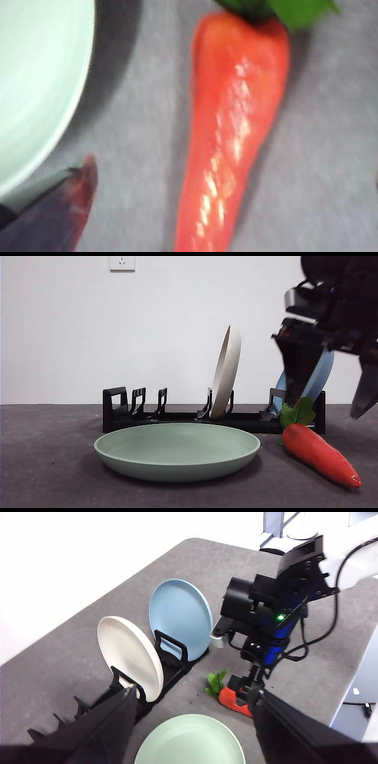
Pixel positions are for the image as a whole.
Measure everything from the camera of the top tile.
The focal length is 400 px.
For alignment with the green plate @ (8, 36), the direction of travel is left.
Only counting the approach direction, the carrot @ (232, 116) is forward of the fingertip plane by 3.3 centimeters.
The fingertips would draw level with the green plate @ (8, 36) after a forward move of 9.0 centimeters.
